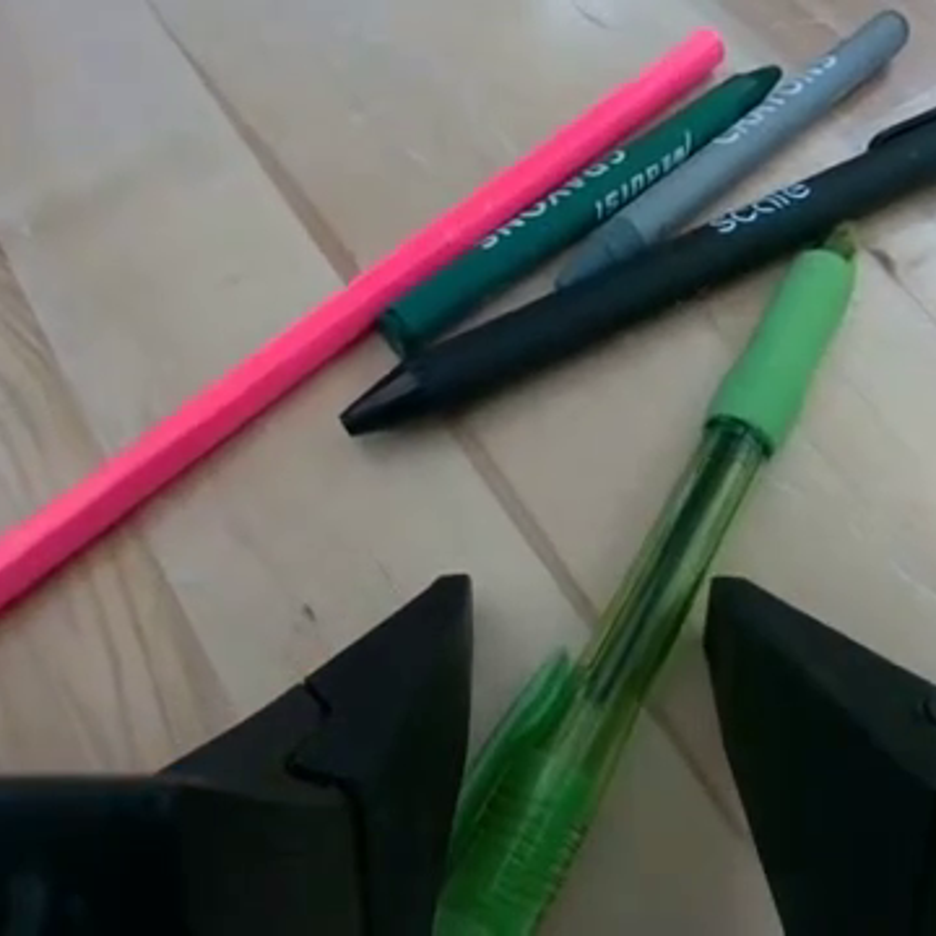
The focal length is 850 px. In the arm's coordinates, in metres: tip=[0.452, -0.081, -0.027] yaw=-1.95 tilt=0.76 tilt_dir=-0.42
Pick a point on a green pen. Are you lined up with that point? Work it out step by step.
Green pen: at (685, 562)
Spot straight below the gripper: (597, 625)
Error right in the picture: about 0.012 m
Error up in the picture: about 0.008 m
Picture right, in the arm's axes = (cos(yaw), sin(yaw)) = (cos(-1.95), sin(-1.95)) = (-0.370, -0.929)
Picture up, in the arm's axes = (-sin(yaw), cos(yaw)) = (0.929, -0.370)
Move = error right * picture right + error up * picture up = 0.012 * (-0.370, -0.929) + 0.008 * (0.929, -0.370) = (0.003, -0.014) m
Goal = tip + move = (0.452, -0.081) + (0.003, -0.014) = (0.455, -0.095) m
Length of the move = sqrt(0.003^2 + (-0.014)^2) = 0.014 m
Lined up (within 0.02 m)? 0.014 < 0.02, so yes
